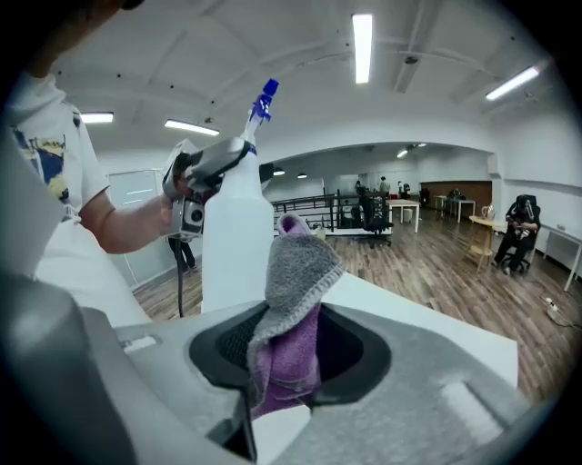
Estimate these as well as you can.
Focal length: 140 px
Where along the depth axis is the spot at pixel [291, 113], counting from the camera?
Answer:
Roughly 267.6 centimetres from the viewpoint.
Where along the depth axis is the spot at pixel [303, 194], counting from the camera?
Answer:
Roughly 529.7 centimetres from the viewpoint.
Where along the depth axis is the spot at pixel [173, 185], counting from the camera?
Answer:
Roughly 14.8 centimetres from the viewpoint.
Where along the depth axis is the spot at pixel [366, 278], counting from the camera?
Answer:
Roughly 166.8 centimetres from the viewpoint.
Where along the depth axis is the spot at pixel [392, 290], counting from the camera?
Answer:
Roughly 133.6 centimetres from the viewpoint.
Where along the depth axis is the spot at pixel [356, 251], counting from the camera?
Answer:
Roughly 246.9 centimetres from the viewpoint.
